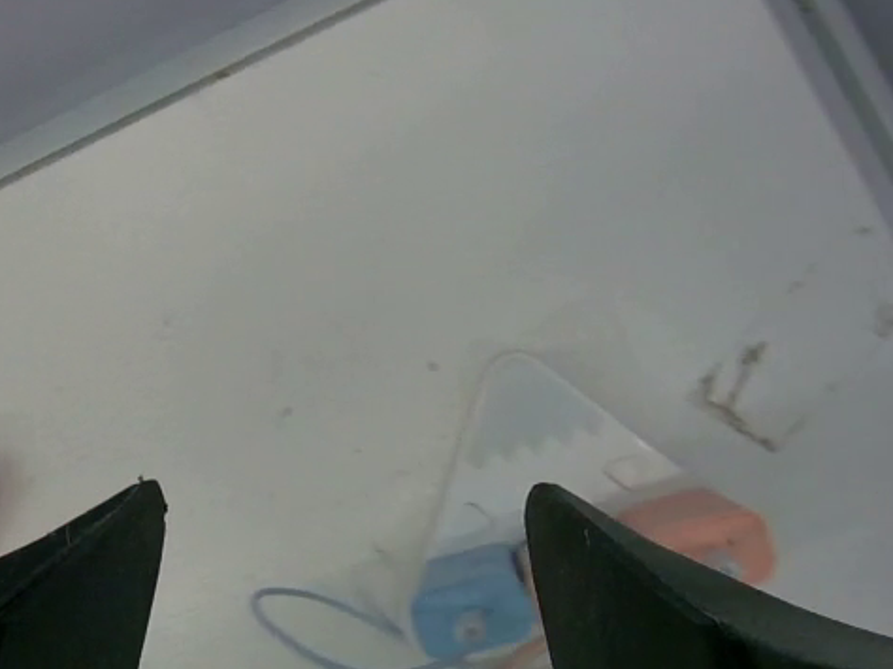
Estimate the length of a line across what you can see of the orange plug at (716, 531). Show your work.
Real size: about 5.1 cm
Endpoints: (644, 499), (775, 557)
Size in pixels = sqrt((775 - 644)^2 + (557 - 499)^2) = 143 px
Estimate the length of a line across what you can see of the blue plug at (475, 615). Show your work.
Real size: about 4.0 cm
Endpoints: (458, 551), (485, 651)
Size in pixels = sqrt((485 - 458)^2 + (651 - 551)^2) = 104 px
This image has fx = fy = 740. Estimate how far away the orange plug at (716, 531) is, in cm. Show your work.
Distance = focal length * real size / size in pixels = 740 * 5.1 / 143 = 26.4 cm
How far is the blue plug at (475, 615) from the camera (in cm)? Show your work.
Distance = focal length * real size / size in pixels = 740 * 4.0 / 104 = 28.5 cm
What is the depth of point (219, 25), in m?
0.40
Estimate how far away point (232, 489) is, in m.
0.37
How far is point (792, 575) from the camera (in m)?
0.32
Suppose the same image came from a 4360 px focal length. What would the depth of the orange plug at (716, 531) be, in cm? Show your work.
Distance = focal length * real size / size in pixels = 4360 * 5.1 / 143 = 155.5 cm
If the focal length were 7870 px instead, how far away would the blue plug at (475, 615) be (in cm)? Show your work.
Distance = focal length * real size / size in pixels = 7870 * 4.0 / 104 = 302.7 cm
